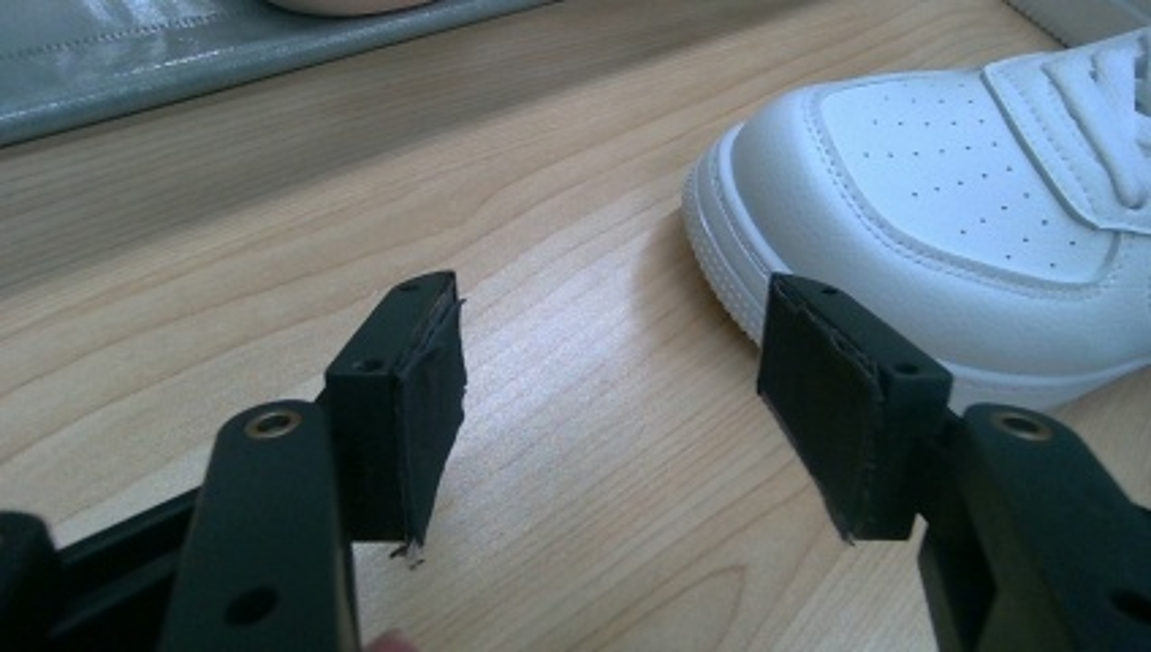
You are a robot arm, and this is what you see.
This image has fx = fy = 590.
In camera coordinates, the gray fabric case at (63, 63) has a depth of 6.5 in.
